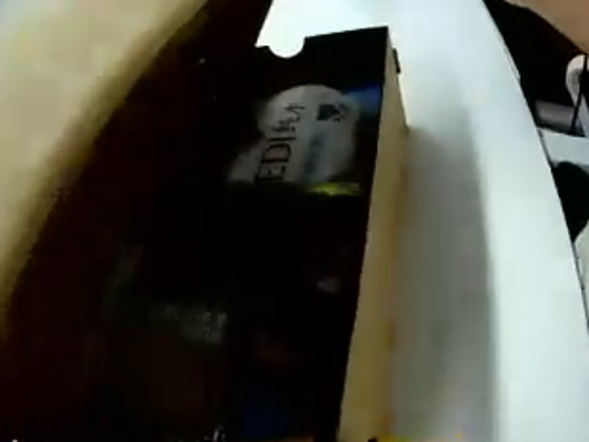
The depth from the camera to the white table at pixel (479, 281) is 212 mm.
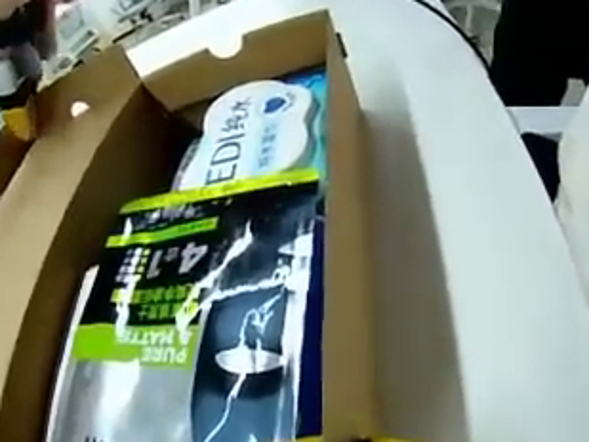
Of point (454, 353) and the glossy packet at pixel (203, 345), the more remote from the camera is point (454, 353).
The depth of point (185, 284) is 172 mm.
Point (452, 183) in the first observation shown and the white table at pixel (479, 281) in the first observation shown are 79 mm apart.
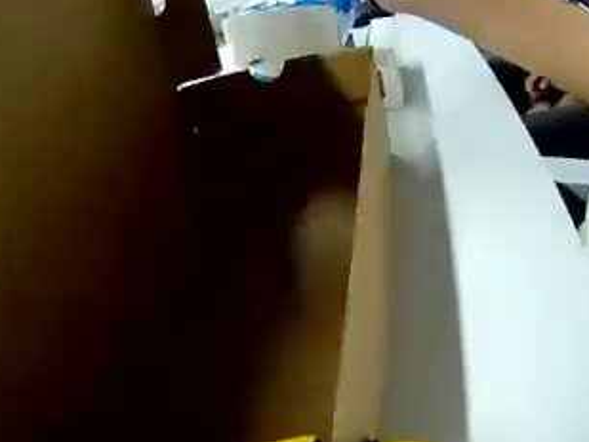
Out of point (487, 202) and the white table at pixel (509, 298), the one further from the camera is point (487, 202).
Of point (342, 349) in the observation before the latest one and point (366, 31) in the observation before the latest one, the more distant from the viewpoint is point (366, 31) in the observation before the latest one.
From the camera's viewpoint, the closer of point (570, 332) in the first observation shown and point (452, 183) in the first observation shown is point (570, 332) in the first observation shown.
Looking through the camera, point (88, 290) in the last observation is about 180 mm away.
